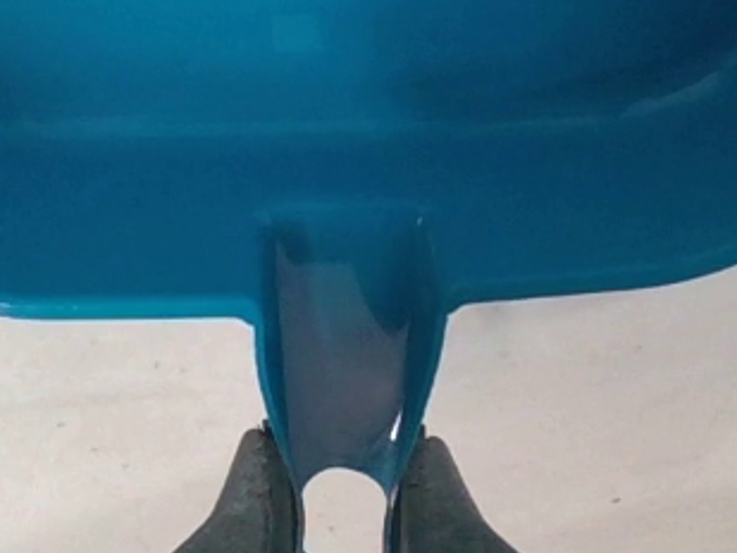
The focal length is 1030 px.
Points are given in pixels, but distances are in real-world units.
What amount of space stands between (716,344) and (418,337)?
10.7 centimetres

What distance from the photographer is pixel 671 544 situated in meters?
0.283

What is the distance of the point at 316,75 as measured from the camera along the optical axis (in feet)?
0.397

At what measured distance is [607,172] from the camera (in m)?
0.117

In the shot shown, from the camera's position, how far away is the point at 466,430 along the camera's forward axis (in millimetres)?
213

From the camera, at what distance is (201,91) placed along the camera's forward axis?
0.396ft

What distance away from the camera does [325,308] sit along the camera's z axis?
118mm

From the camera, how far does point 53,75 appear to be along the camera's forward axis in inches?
4.63

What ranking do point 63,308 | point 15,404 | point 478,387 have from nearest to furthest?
point 63,308, point 15,404, point 478,387

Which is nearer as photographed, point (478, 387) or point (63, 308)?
point (63, 308)

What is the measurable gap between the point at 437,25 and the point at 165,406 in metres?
0.098

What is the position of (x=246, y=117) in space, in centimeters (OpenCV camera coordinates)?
(-1.4, -1.9, 12.3)

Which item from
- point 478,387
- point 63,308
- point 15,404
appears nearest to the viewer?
point 63,308

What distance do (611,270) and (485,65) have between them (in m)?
0.030

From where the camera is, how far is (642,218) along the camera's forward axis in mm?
112

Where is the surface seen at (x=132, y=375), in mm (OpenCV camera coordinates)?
(-41, 17, 179)

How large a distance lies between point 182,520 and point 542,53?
14.5 cm

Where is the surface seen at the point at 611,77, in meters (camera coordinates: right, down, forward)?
(0.029, -0.023, 0.123)

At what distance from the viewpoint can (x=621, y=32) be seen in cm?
12.0

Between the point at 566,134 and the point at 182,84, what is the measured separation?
0.045 m

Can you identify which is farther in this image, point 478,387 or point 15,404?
point 478,387

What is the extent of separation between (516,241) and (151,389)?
0.093 m
